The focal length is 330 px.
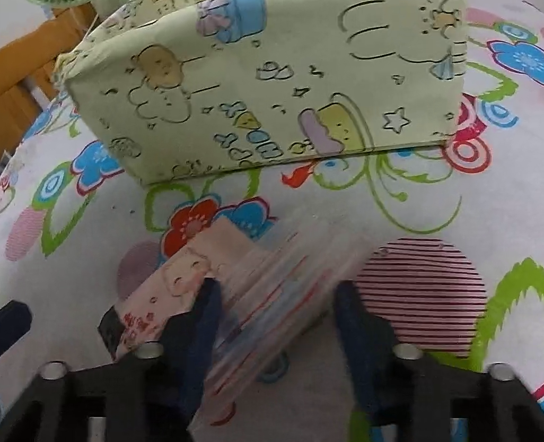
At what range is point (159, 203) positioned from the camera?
0.629 ft

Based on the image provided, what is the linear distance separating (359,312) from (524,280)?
8.2 cm

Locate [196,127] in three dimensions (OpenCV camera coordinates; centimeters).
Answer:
(-3.8, -4.7, 15.6)

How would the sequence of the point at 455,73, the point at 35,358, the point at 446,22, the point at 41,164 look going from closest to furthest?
the point at 446,22 → the point at 455,73 → the point at 35,358 → the point at 41,164

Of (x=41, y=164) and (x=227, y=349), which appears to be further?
(x=41, y=164)

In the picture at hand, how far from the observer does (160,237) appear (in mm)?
175

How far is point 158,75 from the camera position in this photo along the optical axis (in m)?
0.130

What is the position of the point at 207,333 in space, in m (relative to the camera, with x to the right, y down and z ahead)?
(-0.020, 0.035, 0.097)

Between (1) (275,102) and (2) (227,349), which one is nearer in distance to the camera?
(2) (227,349)

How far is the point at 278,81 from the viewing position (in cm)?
13.3

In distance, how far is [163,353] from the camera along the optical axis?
0.259 feet

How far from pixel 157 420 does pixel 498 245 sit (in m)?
0.146

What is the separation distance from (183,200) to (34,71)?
28.09 inches

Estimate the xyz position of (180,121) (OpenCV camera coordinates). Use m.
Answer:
(-0.046, -0.049, 0.153)

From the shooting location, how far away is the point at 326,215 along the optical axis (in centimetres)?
15.5

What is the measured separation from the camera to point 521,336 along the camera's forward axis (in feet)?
0.317

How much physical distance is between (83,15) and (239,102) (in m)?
0.588

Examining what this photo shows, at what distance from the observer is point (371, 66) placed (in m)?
0.123

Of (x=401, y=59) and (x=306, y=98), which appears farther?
(x=306, y=98)

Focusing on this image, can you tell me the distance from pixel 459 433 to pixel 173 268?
14.3 centimetres

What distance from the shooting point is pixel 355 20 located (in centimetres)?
10.5

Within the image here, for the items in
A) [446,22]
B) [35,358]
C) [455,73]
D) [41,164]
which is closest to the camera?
[446,22]

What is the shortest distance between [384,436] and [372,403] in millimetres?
46
